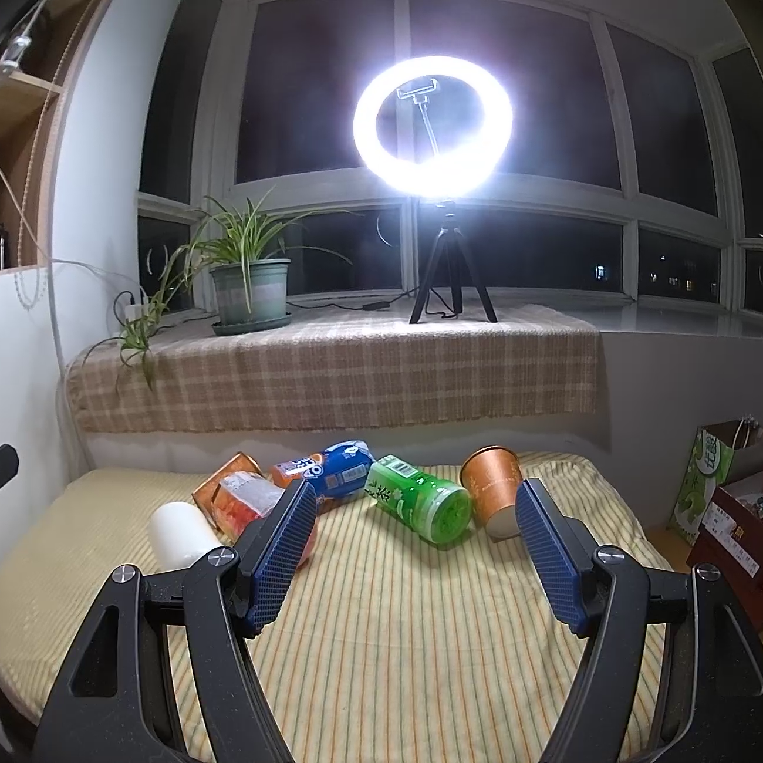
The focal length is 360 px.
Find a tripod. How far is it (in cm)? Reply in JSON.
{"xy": [451, 245], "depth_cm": 52.0}
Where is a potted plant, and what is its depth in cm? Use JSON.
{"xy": [242, 260], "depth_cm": 46.4}
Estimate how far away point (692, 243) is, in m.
1.195
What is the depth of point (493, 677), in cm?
19.9
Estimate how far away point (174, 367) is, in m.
0.452
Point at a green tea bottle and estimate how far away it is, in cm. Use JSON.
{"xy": [434, 507], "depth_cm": 33.0}
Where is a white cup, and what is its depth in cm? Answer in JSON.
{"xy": [180, 531], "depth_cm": 25.7}
